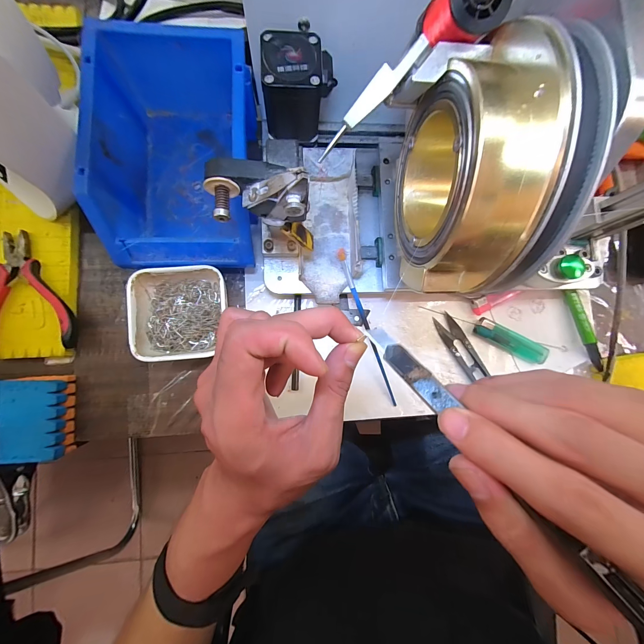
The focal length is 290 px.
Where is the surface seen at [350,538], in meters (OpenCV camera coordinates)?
(0.036, 0.270, 0.357)

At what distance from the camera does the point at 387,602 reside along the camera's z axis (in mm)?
307

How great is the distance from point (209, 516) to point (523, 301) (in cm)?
34.9

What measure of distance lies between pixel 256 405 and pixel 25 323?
280 mm

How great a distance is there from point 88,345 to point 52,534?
1.293 m

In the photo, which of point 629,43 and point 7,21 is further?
point 7,21

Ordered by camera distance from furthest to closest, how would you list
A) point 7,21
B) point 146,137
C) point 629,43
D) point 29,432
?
point 146,137 > point 29,432 > point 7,21 > point 629,43

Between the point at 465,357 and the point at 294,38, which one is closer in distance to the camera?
the point at 294,38

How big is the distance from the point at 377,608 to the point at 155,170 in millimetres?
509

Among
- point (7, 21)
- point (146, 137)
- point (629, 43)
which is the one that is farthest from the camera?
point (146, 137)

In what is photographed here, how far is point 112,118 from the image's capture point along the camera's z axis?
0.762 ft

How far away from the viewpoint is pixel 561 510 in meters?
0.091

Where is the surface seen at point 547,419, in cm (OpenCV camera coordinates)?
(8.2, 3.5, 10.4)

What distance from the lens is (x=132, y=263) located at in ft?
0.823

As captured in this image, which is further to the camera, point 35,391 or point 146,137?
point 146,137

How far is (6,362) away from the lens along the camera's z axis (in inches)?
10.60

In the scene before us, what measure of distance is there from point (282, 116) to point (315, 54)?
4.4 centimetres

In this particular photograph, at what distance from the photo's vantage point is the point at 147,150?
285mm

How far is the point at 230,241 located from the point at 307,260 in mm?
72

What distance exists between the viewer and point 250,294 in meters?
0.288

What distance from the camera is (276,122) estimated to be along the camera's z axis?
0.227 meters

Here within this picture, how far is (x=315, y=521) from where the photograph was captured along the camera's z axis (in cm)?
37.3

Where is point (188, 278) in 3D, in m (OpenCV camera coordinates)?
(-0.127, -0.041, 0.272)
